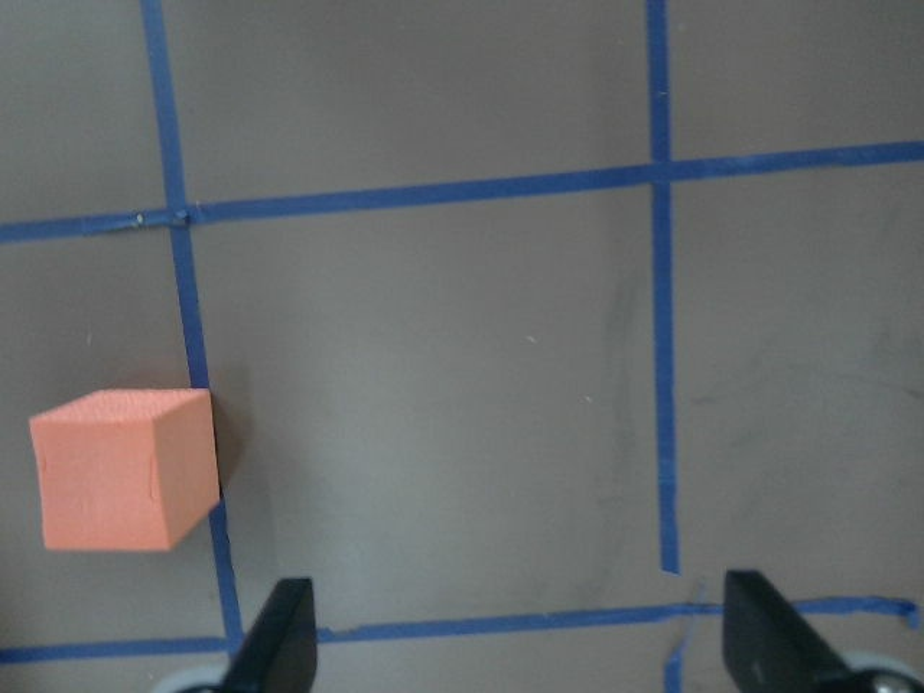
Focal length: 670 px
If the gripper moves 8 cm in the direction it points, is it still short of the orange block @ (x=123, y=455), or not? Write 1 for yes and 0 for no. 1
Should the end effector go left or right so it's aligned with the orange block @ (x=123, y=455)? left
